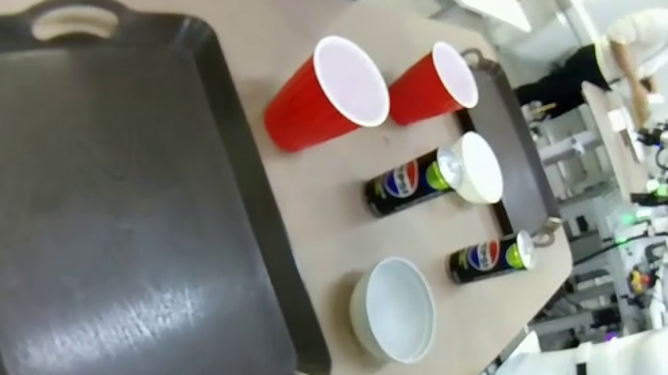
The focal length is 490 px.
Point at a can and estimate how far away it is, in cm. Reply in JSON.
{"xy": [425, 178], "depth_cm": 53.1}
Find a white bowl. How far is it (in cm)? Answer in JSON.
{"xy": [392, 297], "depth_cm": 54.5}
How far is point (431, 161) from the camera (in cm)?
52.6
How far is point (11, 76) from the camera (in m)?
0.335
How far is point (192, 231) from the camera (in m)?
0.422
